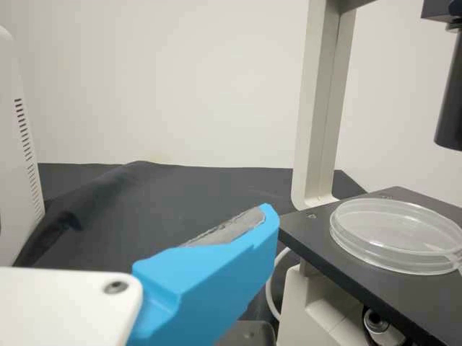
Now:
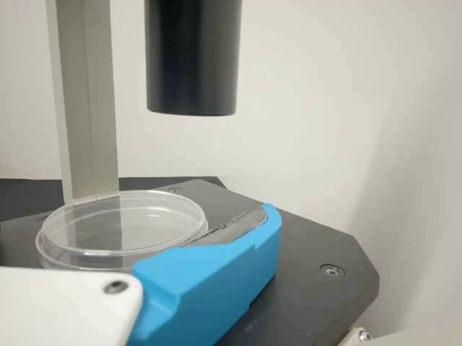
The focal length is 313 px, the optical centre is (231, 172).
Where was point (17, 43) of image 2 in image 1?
[180, 94]
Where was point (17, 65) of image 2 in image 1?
[177, 111]
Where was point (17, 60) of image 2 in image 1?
[178, 107]
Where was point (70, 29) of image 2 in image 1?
[321, 110]
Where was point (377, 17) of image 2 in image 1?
out of view
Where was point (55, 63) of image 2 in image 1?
[304, 132]
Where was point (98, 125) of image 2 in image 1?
[322, 176]
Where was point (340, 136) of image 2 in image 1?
out of view
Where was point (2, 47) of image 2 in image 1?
[168, 96]
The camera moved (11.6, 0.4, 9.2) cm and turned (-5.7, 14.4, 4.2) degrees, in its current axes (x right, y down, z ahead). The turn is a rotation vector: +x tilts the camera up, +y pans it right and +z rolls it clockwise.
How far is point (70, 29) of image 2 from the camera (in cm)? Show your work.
Match in image 1: (321, 110)
Lens distortion: small
Without the rotation = (321, 110) rotated by (5.7, -14.4, -4.2) degrees = (235, 76)
Parallax in x = 235 − 70 = 165 px
Pixels from centre = 235 − 231 = 4 px
Depth = (focal length × move right − pixels from centre × move ahead) ÷ parallax = (313 × 11.6 − 4 × 9.2) ÷ 165 = (3630.8 − 36.8) ÷ 165 = 3594 ÷ 165 = 21.8 cm
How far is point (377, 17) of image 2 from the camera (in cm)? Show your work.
Match in image 1: out of view, so can't triangulate
Depth by eye ≈ 52.9 cm
